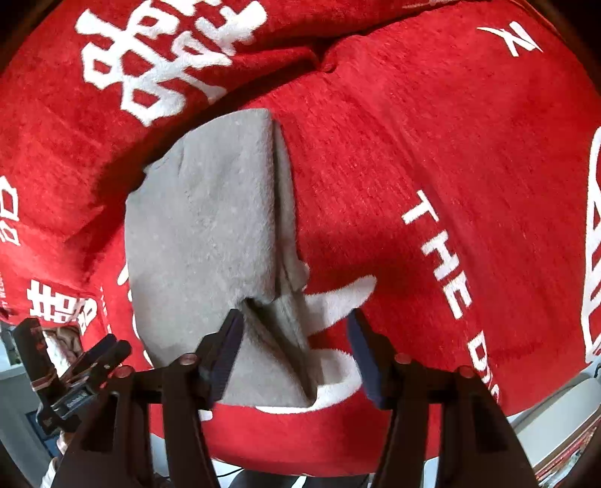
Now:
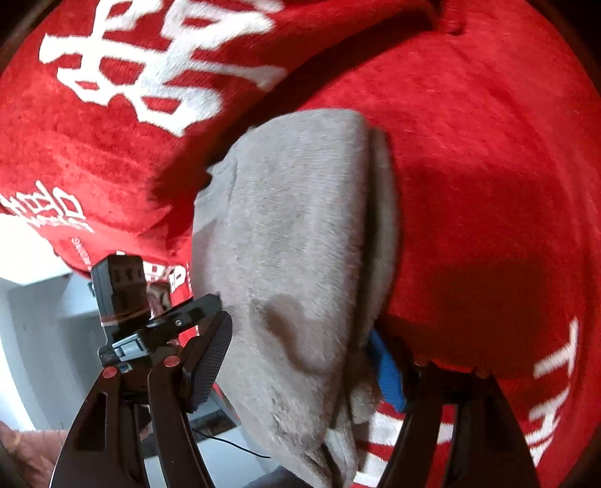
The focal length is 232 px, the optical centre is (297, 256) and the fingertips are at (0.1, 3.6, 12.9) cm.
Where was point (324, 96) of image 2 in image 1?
[244, 108]
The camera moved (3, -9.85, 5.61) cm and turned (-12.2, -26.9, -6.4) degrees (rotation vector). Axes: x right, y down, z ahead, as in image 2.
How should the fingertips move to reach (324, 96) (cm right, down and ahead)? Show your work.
Match in image 1: (244, 108)
Lens distortion: too large to triangulate
Depth by eye: about 11.2 cm
Right of the camera: about 1.6 cm
Down from the camera: about -9.5 cm
Offset = (right, down, depth) - fingertips = (1.6, -9.5, 11.2) - (0.1, 3.6, 12.9) = (1.5, -13.1, -1.7) cm
If I closed now, would that point be between the fingertips? no
